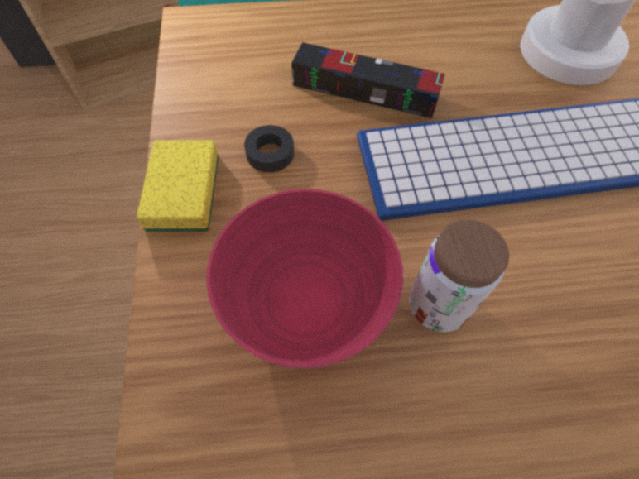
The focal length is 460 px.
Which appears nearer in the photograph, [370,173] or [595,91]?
[370,173]

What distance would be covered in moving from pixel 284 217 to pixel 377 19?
1.355 feet

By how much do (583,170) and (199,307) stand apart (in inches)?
18.45

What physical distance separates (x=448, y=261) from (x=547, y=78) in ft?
1.42

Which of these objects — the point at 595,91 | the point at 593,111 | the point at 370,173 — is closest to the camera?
the point at 370,173

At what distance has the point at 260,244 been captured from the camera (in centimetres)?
47.7

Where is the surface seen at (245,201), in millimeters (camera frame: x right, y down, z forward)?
(-87, -45, 539)

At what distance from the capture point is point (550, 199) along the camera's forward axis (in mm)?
544

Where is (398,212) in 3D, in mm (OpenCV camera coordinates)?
(89, -31, 517)

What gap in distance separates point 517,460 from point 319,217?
0.29 metres

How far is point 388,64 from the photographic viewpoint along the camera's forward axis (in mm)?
600

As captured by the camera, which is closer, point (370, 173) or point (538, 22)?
point (370, 173)

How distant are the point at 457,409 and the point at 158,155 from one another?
0.42 m

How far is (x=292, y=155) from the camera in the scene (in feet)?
1.85

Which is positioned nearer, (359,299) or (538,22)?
(359,299)

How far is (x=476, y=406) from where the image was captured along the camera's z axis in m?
0.43

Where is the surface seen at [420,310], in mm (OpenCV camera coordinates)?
(97, 69, 444)

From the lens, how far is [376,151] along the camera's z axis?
0.56 meters

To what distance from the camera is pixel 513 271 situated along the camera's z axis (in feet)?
1.63

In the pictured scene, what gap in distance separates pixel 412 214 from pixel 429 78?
192 millimetres

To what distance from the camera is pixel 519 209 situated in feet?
1.76

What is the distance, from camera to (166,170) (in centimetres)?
52.4

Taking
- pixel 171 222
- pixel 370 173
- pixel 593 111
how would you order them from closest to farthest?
pixel 171 222 < pixel 370 173 < pixel 593 111
